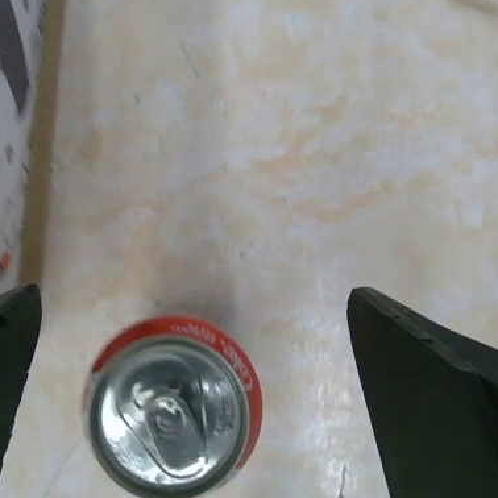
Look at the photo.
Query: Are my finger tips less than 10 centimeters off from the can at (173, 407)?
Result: Yes.
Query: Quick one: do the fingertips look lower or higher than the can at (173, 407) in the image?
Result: Higher.
